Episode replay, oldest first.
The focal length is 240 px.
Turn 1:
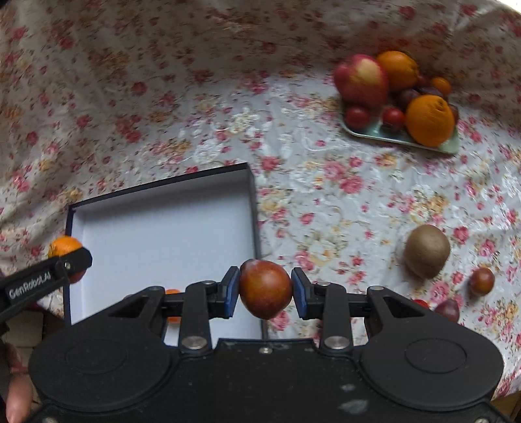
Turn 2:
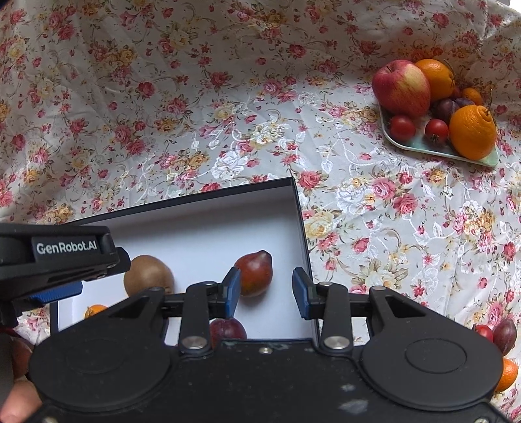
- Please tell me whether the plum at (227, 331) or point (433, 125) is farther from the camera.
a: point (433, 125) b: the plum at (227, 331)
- a: point (433, 125)
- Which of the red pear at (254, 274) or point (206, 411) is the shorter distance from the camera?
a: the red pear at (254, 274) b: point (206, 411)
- b: point (206, 411)
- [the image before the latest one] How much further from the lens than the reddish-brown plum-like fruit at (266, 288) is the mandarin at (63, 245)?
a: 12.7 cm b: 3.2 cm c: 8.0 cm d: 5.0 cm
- b: 3.2 cm
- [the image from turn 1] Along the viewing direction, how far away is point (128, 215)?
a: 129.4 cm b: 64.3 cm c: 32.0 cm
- c: 32.0 cm
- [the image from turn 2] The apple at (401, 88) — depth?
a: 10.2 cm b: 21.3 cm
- b: 21.3 cm
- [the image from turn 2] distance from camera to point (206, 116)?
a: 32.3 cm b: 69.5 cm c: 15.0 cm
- a: 32.3 cm
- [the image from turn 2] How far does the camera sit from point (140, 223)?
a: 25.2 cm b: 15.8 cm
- a: 25.2 cm
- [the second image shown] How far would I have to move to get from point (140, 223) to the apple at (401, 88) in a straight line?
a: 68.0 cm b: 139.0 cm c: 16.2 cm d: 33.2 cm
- d: 33.2 cm
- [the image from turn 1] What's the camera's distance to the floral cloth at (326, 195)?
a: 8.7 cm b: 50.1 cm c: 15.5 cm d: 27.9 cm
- d: 27.9 cm
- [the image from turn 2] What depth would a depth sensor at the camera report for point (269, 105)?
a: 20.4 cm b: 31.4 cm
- b: 31.4 cm
